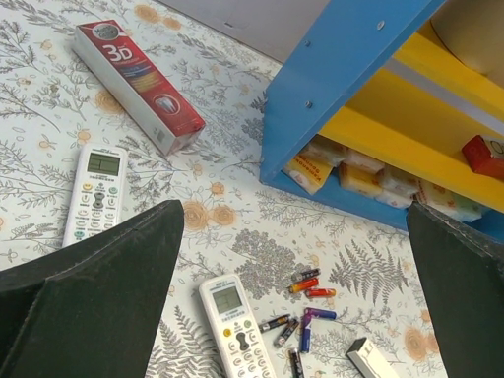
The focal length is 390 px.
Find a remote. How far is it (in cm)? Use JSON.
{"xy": [246, 362], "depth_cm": 39.0}
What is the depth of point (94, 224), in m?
0.382
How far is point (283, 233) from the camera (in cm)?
52.9
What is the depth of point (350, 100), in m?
0.532
